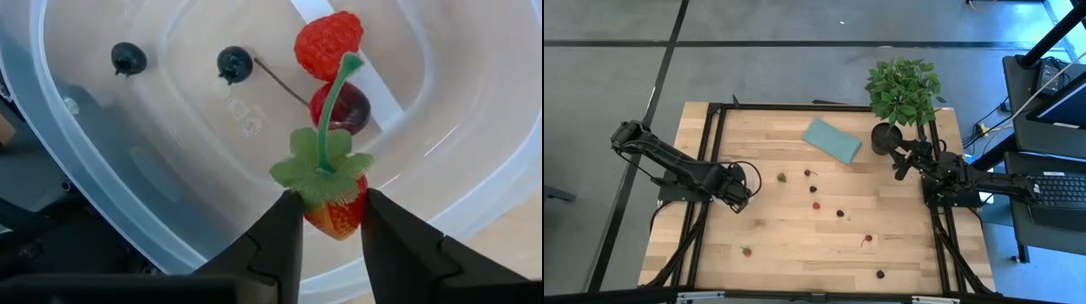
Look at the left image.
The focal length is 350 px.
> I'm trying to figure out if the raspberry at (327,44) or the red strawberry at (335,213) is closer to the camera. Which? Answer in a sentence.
When the raspberry at (327,44) and the red strawberry at (335,213) are compared by distance to the camera, the closer is the red strawberry.
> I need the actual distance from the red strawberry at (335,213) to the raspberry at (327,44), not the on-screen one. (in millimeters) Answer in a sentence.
The estimated distance from the raspberry at (327,44) to the red strawberry at (335,213) is 66 mm.
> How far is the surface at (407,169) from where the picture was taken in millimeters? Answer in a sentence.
From where the picture was taken, the surface at (407,169) is about 165 mm away.
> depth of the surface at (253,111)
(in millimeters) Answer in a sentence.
The camera is separated from the surface at (253,111) by 168 mm.
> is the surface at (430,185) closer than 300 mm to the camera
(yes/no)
Yes.
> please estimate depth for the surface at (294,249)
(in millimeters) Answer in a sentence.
The surface at (294,249) lies at roughly 70 mm from the camera.
